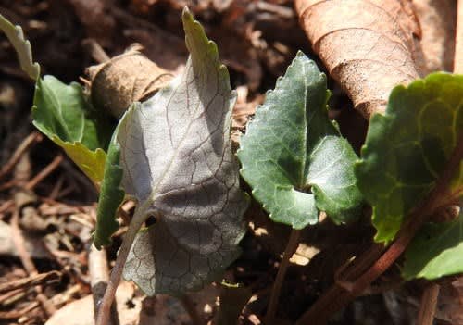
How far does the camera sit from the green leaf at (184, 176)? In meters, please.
Approx. 0.15 m
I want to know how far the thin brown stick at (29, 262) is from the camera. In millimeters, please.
Approx. 175 mm
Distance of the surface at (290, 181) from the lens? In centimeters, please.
Approx. 15 cm
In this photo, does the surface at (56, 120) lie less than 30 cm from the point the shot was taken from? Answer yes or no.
Yes
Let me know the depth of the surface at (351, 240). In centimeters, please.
Approx. 16 cm
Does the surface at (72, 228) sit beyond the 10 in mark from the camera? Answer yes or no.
No
